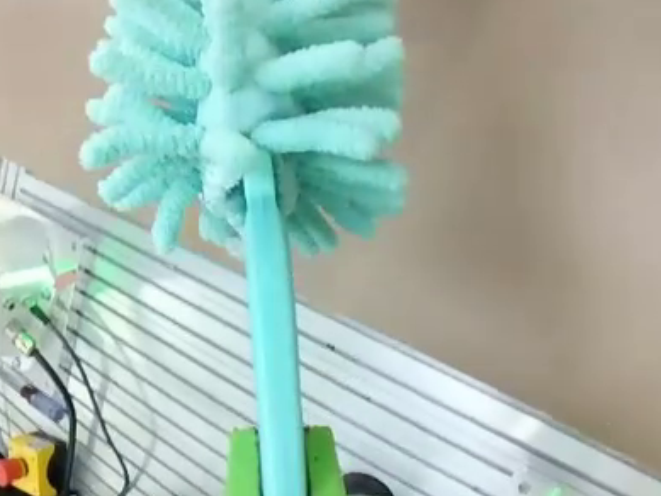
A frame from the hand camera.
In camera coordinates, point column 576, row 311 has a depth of 36.6 centimeters.
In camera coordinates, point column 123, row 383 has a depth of 73.2 centimeters.
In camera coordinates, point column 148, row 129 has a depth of 14.4 centimeters.
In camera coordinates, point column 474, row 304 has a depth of 39.6 centimeters.
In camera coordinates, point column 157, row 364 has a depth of 70.5 centimeters.
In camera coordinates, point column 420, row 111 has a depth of 40.8 centimeters.
